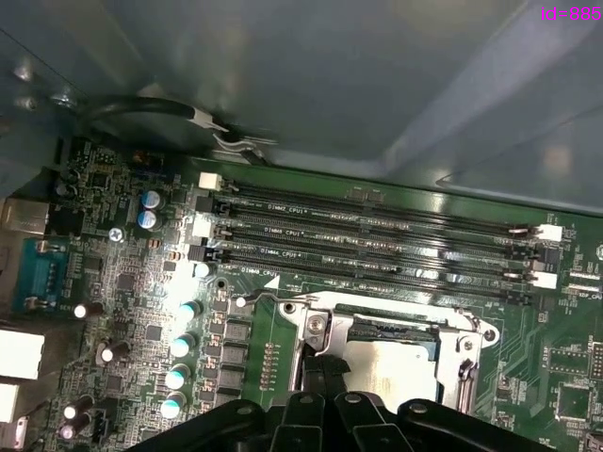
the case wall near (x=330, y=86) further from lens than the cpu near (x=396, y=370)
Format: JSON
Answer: {"estimate": false}
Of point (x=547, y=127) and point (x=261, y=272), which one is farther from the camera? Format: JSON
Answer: {"estimate": "point (x=261, y=272)"}
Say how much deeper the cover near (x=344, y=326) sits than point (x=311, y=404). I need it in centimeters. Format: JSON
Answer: {"estimate_cm": 5.0}
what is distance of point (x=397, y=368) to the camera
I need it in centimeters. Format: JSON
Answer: {"estimate_cm": 16.6}
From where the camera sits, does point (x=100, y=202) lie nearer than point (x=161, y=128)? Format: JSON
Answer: {"estimate": false}
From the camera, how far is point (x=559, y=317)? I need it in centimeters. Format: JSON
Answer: {"estimate_cm": 17.6}
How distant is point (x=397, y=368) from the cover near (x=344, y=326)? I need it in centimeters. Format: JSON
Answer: {"estimate_cm": 3.1}
